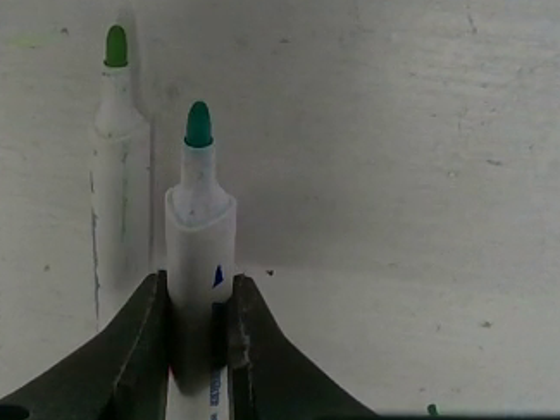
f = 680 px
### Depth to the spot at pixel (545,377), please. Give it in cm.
17.5 centimeters

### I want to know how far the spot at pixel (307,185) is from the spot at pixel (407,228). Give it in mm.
25 millimeters

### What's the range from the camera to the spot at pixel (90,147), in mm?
144 millimeters

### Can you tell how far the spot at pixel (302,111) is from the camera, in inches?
5.4 inches

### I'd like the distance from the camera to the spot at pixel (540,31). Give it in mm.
126 millimeters

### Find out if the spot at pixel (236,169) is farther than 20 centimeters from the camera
no

